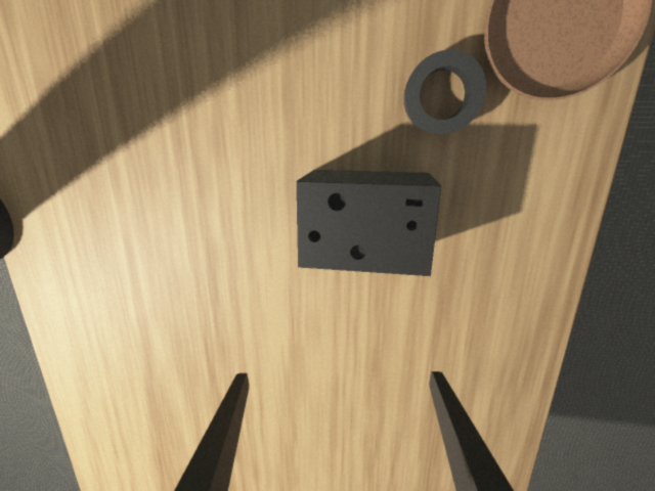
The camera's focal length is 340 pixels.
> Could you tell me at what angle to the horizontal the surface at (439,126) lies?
0 deg.
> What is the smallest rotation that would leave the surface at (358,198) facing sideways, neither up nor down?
90 deg.
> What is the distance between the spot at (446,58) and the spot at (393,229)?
11 cm.
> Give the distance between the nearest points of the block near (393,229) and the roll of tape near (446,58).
3 cm.
